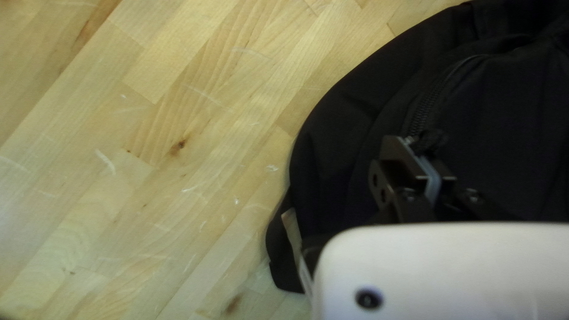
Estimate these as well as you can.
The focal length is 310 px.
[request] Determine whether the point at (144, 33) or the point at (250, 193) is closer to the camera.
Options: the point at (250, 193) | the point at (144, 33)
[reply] the point at (144, 33)
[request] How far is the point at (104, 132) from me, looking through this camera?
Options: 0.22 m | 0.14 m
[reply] 0.22 m
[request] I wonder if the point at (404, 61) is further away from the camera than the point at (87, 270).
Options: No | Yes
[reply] Yes
